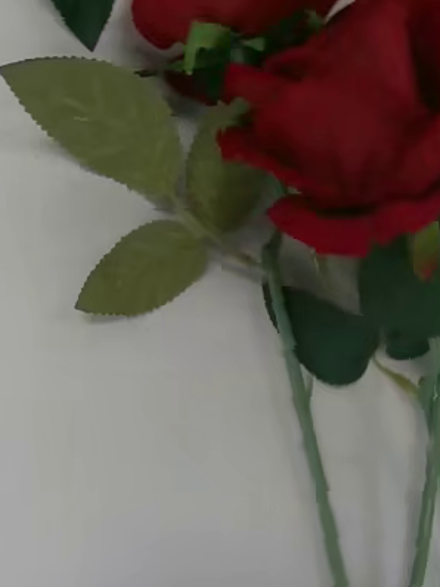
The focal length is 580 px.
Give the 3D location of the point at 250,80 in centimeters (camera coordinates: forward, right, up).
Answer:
(17.9, 0.9, 6.6)

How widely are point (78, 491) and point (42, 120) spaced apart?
5.74 inches

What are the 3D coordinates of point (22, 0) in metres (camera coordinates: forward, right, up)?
(0.232, -0.080, 0.119)

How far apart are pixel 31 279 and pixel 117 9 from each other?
0.384 feet

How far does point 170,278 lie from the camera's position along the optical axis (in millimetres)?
236

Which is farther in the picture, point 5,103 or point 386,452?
point 386,452

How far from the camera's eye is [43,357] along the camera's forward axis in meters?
0.228

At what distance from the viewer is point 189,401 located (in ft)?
0.779

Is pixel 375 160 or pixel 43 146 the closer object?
pixel 375 160

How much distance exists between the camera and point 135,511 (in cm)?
23.2

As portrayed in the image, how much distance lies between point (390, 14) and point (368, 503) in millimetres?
189

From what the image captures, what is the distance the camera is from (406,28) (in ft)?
0.553

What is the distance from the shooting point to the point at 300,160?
181 millimetres

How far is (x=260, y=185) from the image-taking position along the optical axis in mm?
232

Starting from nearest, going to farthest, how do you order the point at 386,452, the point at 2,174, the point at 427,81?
the point at 427,81 < the point at 2,174 < the point at 386,452

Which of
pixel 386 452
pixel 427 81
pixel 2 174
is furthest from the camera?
pixel 386 452

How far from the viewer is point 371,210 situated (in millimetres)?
181

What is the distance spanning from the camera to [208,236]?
237 mm

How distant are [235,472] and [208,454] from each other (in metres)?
0.014

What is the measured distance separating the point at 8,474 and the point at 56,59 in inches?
6.22

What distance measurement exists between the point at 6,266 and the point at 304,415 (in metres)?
0.135

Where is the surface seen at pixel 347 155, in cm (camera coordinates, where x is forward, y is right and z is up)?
(17.5, 3.8, 4.1)

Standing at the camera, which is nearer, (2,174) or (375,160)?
(375,160)
